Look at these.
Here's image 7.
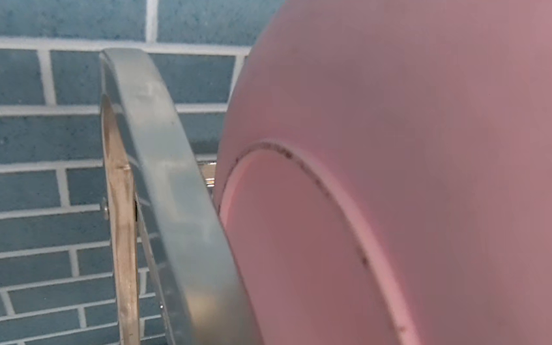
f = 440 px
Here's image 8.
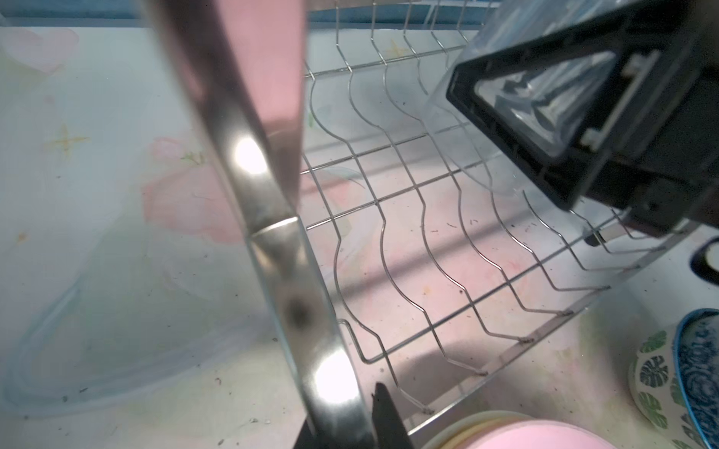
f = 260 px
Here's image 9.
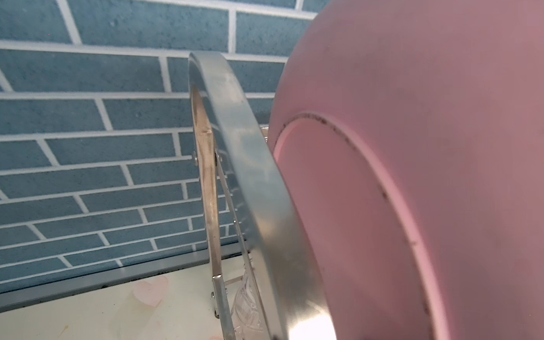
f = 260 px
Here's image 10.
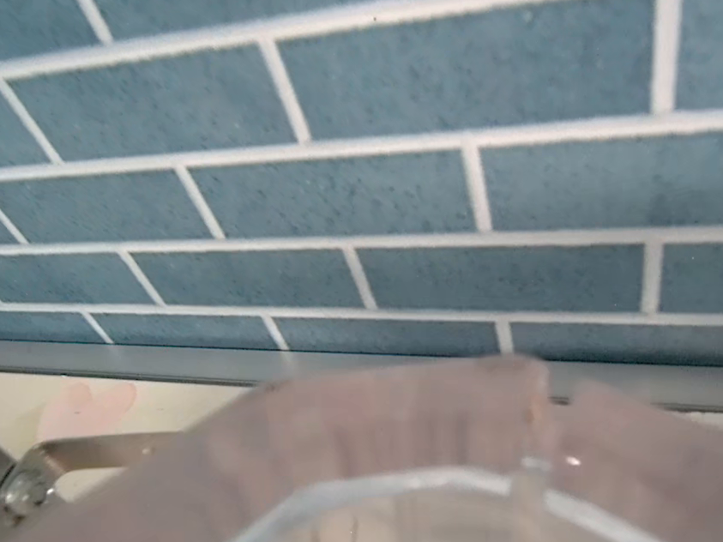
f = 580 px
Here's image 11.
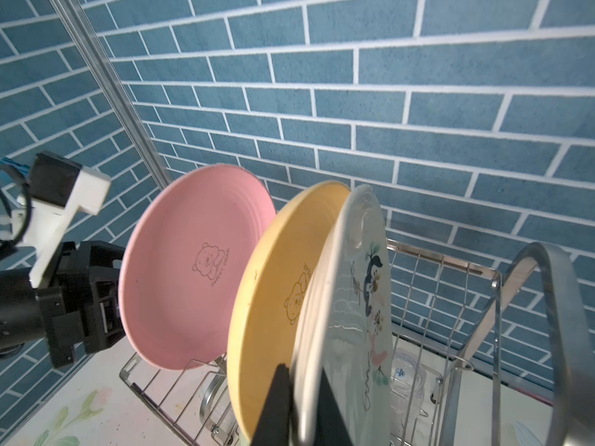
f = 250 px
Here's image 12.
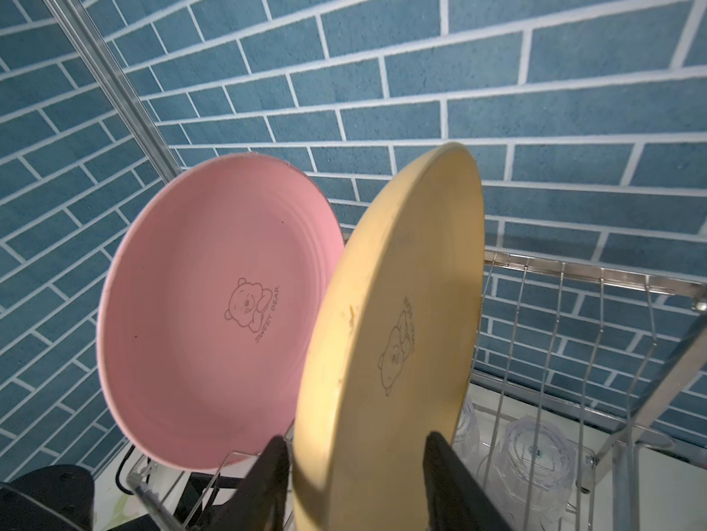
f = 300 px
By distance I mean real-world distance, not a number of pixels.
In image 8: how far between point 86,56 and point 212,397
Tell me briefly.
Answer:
Straight line: 291 millimeters.
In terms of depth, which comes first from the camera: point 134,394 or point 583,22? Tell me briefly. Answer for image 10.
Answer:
It looks like point 583,22 is nearer.
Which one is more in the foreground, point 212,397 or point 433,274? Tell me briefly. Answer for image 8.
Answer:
Point 212,397 is the nearer one.
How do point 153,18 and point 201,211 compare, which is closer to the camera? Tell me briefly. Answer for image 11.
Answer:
I'd say point 201,211.
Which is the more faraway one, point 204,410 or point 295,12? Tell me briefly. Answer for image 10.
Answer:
That's point 204,410.
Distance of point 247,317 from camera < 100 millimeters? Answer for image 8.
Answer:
No
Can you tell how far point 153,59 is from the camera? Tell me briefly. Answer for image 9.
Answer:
Maybe 263 millimeters.
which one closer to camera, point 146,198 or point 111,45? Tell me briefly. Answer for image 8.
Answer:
Point 146,198, I think.
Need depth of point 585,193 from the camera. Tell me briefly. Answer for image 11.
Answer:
Looks like 262 millimeters.
